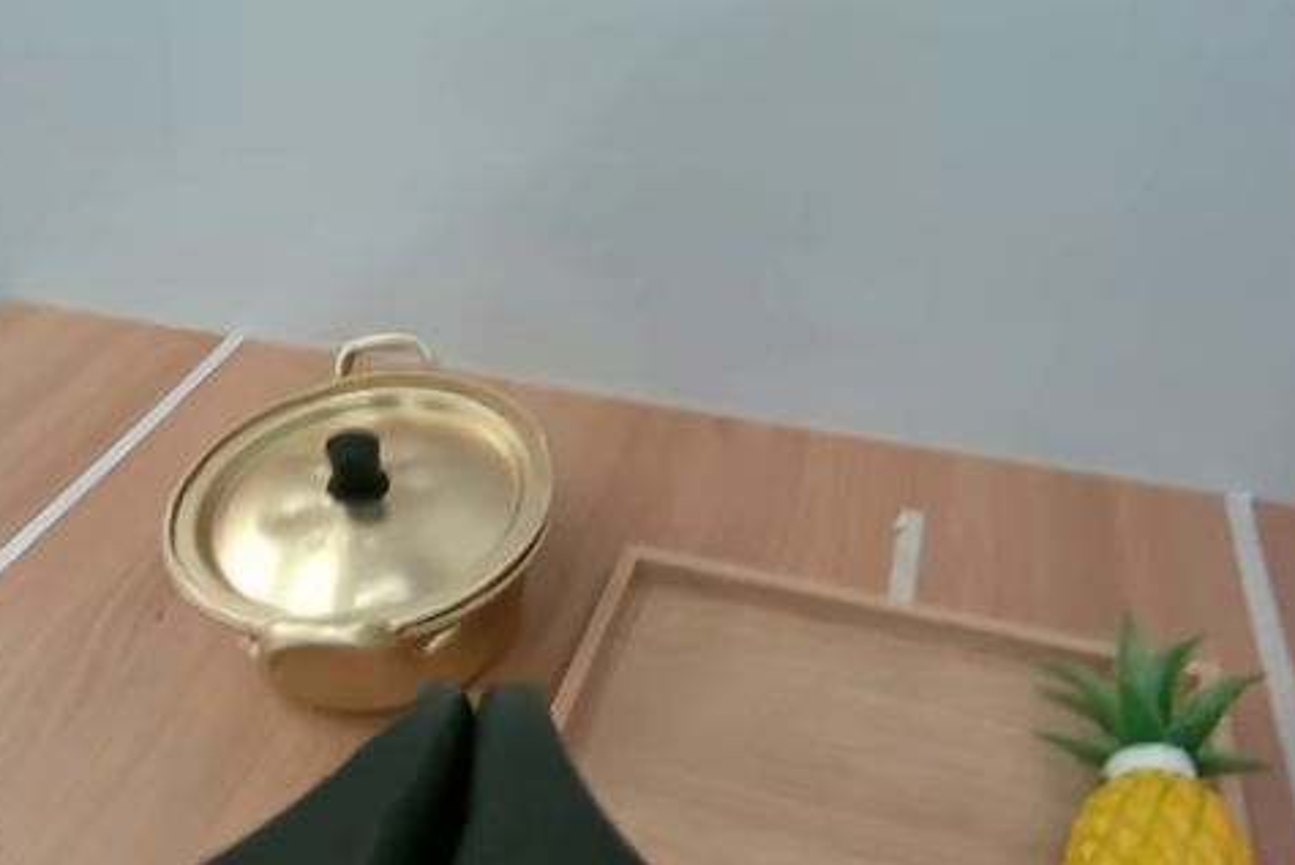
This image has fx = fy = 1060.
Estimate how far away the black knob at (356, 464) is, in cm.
45.8
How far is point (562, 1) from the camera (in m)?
0.509
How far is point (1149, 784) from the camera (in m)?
0.350
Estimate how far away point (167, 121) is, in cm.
62.7
